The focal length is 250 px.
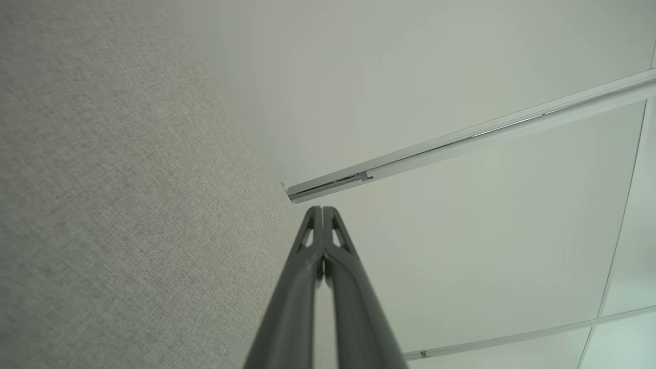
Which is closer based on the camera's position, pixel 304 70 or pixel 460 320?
pixel 304 70

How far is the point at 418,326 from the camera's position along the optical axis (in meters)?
1.14

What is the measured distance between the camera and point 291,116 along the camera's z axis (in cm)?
67.3

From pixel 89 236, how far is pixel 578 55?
0.95 metres

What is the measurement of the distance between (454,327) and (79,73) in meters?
1.43

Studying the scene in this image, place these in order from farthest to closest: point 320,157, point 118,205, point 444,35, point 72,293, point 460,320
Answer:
point 460,320 > point 320,157 > point 444,35 > point 118,205 > point 72,293

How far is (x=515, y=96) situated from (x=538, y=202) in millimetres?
381

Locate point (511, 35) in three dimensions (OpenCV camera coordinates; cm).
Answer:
(43.6, -38.5, 56.5)

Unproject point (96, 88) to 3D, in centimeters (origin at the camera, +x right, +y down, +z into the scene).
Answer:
(-15.1, -7.1, 15.5)

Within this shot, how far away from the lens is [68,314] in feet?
0.36

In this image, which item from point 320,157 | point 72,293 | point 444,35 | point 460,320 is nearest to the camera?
point 72,293

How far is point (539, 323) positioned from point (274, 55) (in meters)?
1.56

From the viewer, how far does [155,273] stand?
0.513ft

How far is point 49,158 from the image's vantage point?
4.72 inches

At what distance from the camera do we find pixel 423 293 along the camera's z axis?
1026 millimetres

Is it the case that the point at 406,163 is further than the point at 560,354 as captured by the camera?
No

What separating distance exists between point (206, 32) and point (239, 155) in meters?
0.46

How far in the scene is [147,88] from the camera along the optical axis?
0.20 meters

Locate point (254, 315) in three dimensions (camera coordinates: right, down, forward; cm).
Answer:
(-6.9, 11.2, 23.3)

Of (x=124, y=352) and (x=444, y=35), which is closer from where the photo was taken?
(x=124, y=352)

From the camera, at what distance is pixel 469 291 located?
40.05 inches

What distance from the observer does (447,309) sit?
1074 mm

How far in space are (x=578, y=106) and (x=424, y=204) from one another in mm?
483
